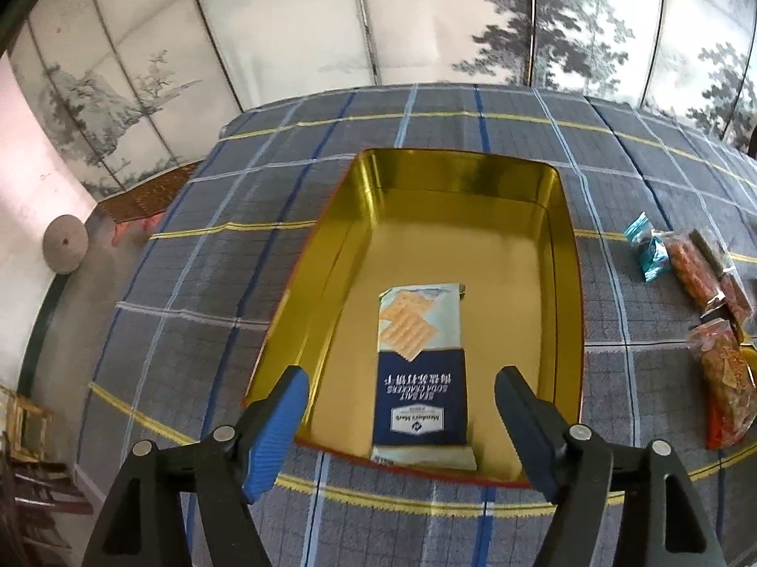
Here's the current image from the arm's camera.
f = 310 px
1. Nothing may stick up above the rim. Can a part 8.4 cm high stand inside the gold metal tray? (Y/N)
N
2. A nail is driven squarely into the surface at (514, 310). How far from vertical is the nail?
1°
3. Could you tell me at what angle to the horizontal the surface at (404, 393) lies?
3°
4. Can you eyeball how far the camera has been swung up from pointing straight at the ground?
35°
